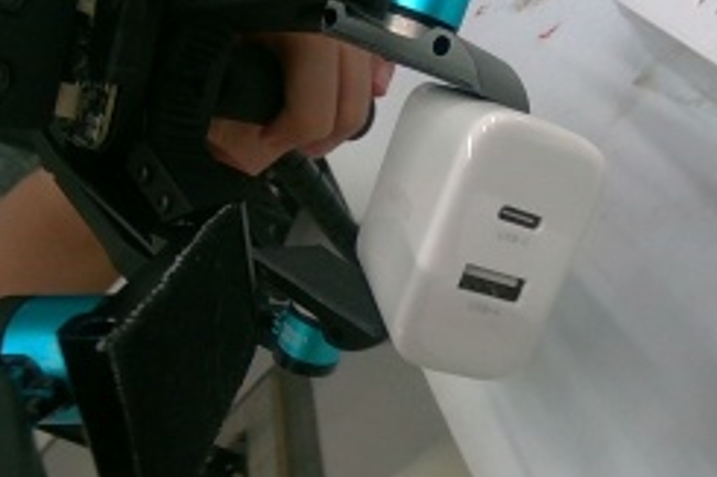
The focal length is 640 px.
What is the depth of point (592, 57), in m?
0.29
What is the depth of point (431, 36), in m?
0.12
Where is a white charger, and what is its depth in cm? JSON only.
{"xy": [484, 191], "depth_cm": 10.5}
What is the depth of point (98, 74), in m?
0.15
